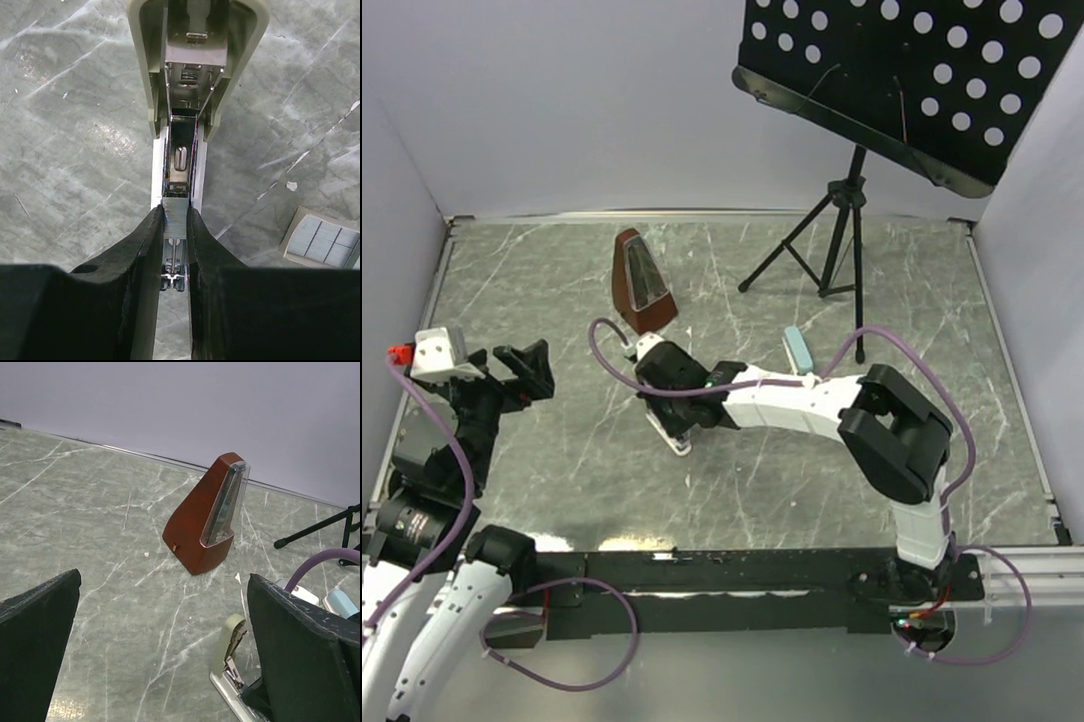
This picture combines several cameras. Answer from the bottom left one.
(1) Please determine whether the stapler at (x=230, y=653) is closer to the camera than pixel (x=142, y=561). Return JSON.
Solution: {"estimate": true}
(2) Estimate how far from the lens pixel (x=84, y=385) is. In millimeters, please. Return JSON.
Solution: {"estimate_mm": 592}
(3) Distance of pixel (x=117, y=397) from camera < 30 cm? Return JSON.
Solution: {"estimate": false}
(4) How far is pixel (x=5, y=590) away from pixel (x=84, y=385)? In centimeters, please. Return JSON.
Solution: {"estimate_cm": 43.3}
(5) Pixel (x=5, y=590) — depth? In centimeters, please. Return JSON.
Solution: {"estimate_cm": 40.8}
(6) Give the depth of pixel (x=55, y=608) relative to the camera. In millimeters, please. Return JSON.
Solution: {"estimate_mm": 119}
